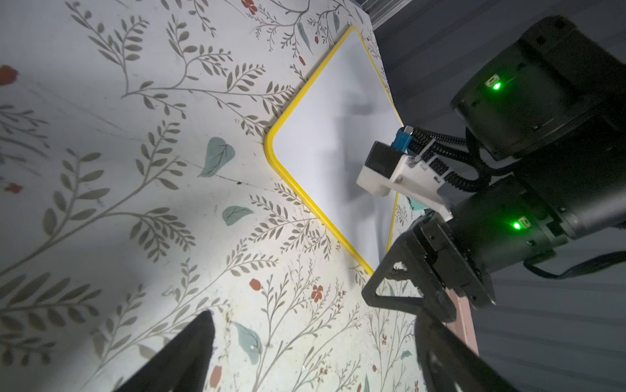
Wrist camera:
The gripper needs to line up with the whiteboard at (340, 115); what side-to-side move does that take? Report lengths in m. right: 0.034
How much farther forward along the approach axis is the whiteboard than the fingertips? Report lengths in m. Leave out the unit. 0.223
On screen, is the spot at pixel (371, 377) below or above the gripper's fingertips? below
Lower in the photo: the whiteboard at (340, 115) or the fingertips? the fingertips
